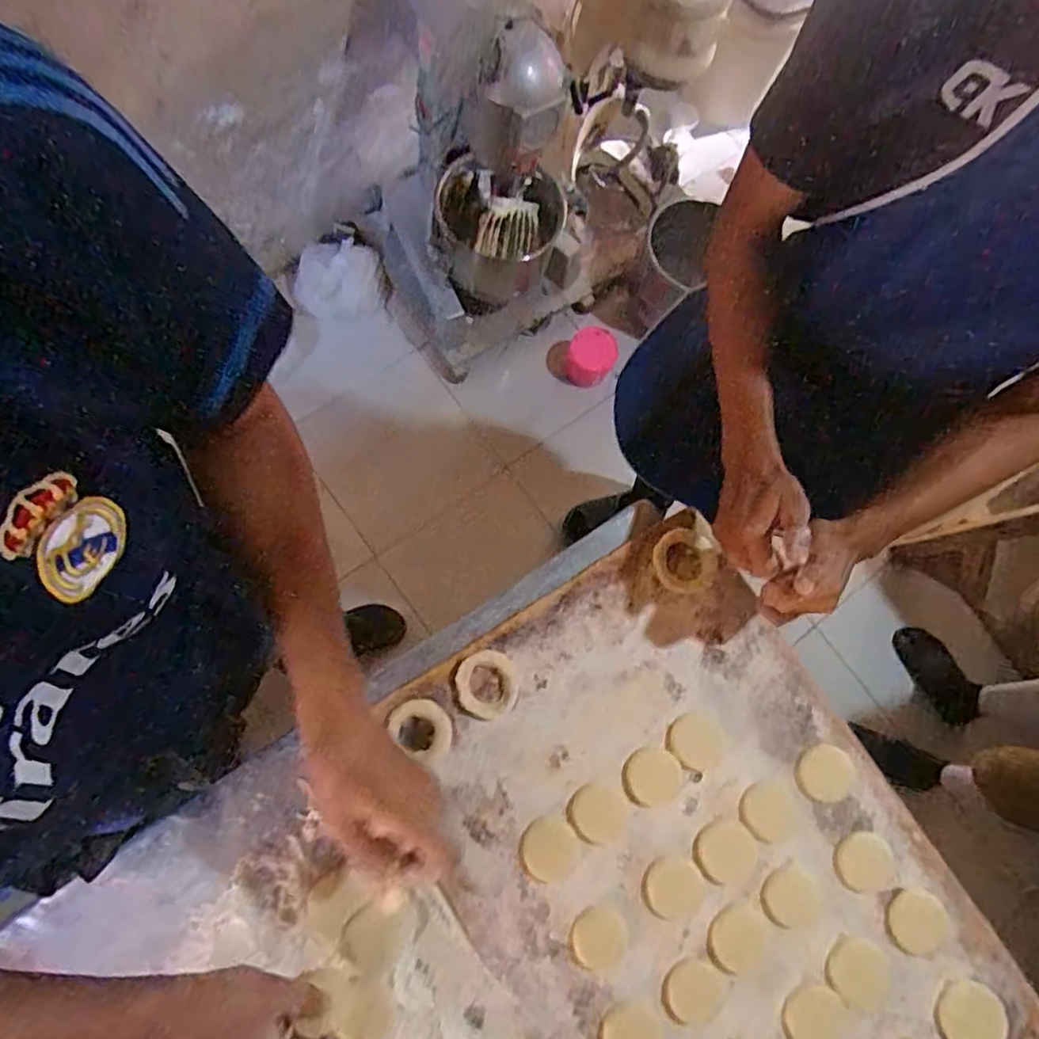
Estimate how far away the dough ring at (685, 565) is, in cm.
68.2
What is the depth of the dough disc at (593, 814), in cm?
61.6
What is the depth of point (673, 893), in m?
0.603
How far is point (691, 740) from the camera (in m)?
0.634
